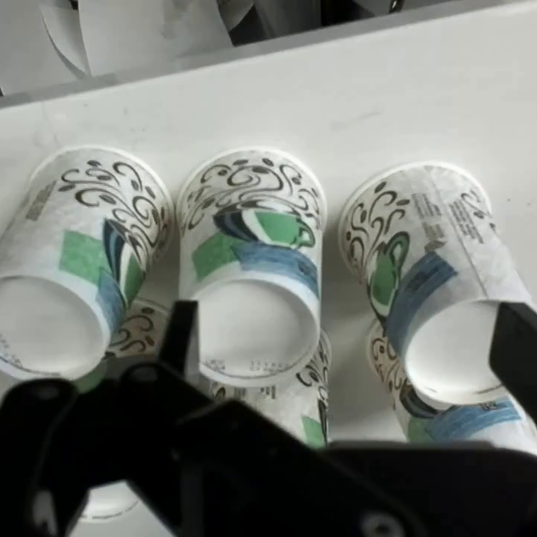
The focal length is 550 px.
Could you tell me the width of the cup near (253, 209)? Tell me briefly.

A gripper closing on the cup near (253, 209) needs an opening of about 63 millimeters.

